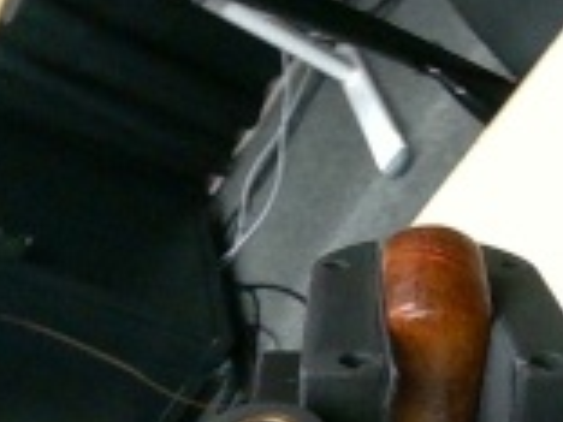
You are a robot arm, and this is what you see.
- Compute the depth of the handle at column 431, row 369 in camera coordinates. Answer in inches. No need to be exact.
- 3 in
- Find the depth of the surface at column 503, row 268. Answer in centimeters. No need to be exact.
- 10 cm
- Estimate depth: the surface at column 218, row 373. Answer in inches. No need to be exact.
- 65 in
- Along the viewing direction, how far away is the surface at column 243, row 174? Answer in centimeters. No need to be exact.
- 213 cm
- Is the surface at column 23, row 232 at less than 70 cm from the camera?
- no
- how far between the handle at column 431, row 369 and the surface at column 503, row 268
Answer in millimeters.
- 21 mm
